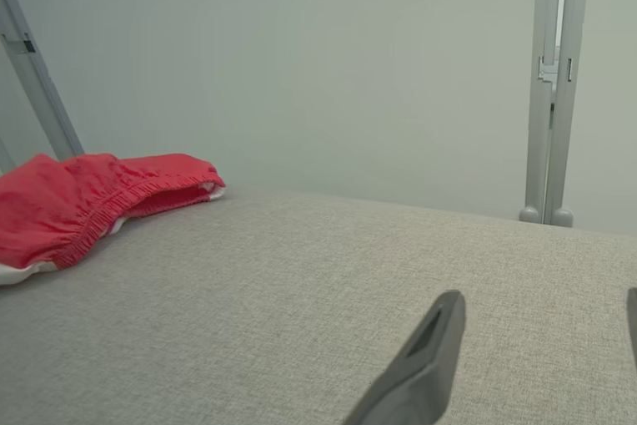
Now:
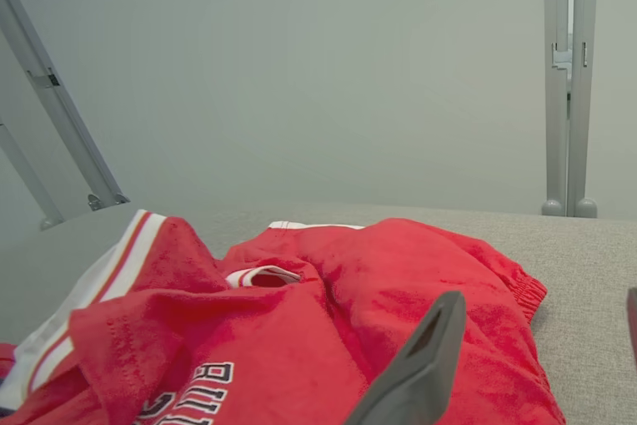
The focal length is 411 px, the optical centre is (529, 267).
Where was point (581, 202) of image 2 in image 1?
[558, 211]
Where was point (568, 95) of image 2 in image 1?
[551, 106]
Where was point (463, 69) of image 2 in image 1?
[450, 73]
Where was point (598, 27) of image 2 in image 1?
[584, 44]
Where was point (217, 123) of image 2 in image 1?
[197, 105]
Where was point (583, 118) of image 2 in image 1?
[564, 130]
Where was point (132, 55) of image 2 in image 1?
[115, 29]
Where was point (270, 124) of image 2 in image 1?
[252, 110]
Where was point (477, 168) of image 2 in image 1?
[458, 170]
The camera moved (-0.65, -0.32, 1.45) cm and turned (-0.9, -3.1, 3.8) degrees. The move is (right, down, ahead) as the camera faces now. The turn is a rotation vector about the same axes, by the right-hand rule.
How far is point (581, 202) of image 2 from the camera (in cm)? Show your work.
In image 1: (558, 211)
Lens distortion: small
With the camera's turn undone = (558, 211) rotated by (0.9, 3.1, -3.8) degrees = (577, 202)
Disparity in x = 577 − 581 = -4 px, too small to triangulate
Depth by eye ≈ 71.9 cm
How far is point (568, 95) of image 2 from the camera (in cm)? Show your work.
In image 1: (551, 106)
Lens distortion: small
With the camera's turn undone = (551, 106) rotated by (0.9, 3.1, -3.8) degrees = (563, 96)
Disparity in x = 563 − 568 = -5 px, too small to triangulate
Depth by eye ≈ 64.6 cm
